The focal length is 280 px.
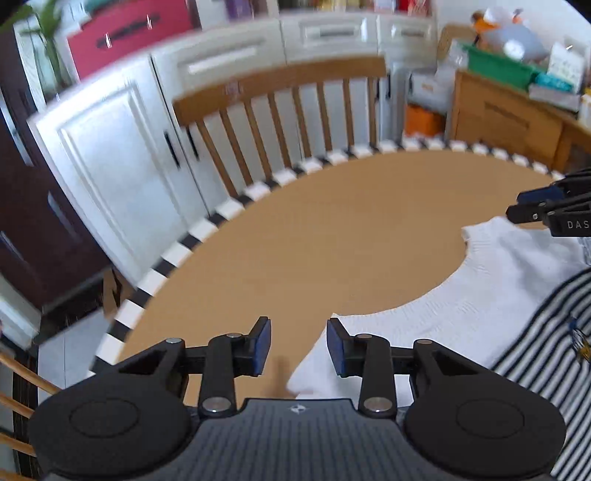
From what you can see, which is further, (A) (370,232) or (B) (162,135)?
(B) (162,135)

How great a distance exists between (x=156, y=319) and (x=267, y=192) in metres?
0.222

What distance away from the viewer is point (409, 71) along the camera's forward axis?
98.7cm

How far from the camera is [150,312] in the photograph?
0.265 m

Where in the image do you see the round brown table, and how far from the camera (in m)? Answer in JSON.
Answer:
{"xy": [332, 237], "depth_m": 0.302}

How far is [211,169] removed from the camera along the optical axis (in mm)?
914

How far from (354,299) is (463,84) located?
3.004 feet

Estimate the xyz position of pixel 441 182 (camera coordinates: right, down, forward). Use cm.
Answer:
(20.6, -9.9, 34.4)

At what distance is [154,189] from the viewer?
85.7cm

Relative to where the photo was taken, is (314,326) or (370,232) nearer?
(314,326)

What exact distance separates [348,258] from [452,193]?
187 mm

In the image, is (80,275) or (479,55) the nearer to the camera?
(479,55)

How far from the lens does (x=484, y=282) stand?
223 mm

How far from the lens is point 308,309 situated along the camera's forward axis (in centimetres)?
24.8

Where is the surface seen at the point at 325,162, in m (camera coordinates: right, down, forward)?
(0.044, -0.137, 0.408)

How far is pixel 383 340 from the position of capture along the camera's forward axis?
96 mm

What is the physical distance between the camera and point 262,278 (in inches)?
10.96

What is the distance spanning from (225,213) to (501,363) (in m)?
0.359
